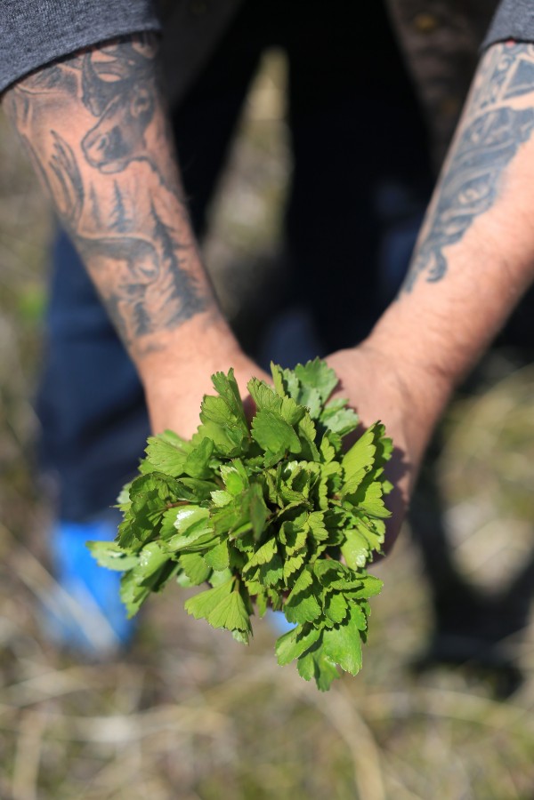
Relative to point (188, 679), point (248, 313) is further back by 0.31 metres.
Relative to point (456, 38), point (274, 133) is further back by 0.70 metres.
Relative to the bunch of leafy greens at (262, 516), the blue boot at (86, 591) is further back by 0.60 metres.
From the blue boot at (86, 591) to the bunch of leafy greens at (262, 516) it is 0.65 metres.
